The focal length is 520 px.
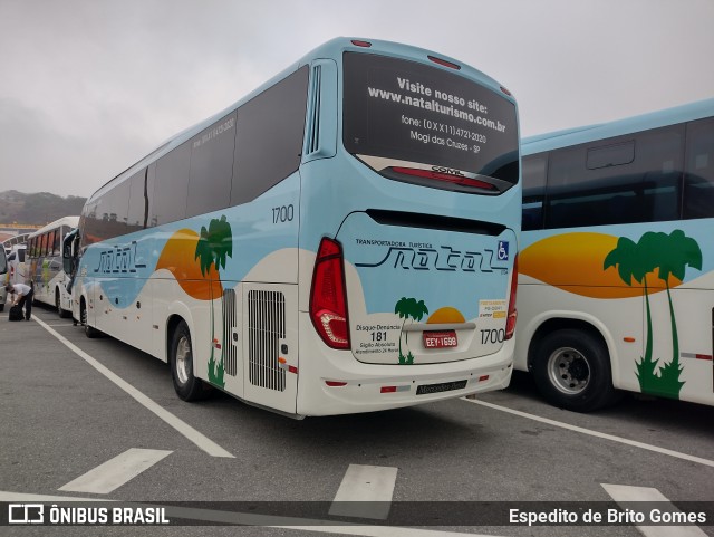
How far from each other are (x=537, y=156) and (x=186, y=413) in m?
5.31

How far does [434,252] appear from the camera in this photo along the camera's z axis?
14.4 feet

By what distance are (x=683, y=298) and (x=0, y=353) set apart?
10701 mm

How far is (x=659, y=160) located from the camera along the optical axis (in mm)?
5527

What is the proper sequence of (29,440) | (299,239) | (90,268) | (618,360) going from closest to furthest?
(299,239) → (29,440) → (618,360) → (90,268)

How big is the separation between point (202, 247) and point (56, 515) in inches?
118

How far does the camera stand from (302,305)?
395 cm

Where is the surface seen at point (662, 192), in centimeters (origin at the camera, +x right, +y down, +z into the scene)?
(319, -79, 544)

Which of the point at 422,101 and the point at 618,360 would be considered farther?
the point at 618,360

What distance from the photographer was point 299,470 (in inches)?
162

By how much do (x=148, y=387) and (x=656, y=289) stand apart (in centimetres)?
626

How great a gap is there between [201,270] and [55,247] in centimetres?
1456

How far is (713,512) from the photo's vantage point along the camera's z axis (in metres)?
3.51

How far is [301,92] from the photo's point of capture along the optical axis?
4.32 m

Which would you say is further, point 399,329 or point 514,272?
point 514,272

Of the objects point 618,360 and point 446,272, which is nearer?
point 446,272

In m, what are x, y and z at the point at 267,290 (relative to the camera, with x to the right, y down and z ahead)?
(-0.76, 0.19, 4.38)

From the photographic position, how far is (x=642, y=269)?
5484 millimetres

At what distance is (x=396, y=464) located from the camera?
4.27 m

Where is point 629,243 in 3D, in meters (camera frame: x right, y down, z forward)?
(2.94, -0.26, 5.60)

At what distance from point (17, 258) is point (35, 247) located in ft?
21.8

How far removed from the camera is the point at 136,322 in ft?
26.2

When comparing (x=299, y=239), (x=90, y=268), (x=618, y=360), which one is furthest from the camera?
(x=90, y=268)
